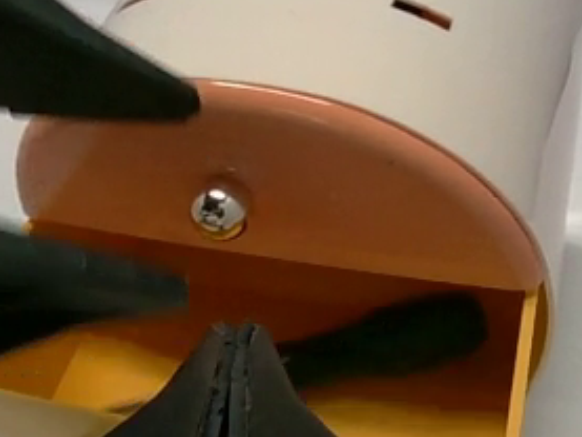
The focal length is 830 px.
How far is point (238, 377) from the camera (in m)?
0.12
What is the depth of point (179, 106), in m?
0.23
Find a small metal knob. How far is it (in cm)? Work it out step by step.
Location: (219, 213)
Endpoints: (200, 194), (239, 232)
Apparent size = √((239 − 200)² + (232 − 194)²) = 54 px
Physical size ≈ 1.9 cm
Depth = focal length × physical size ÷ apparent size = 830 × 1.9 ÷ 54 = 29.2 cm
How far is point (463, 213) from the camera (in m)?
0.27
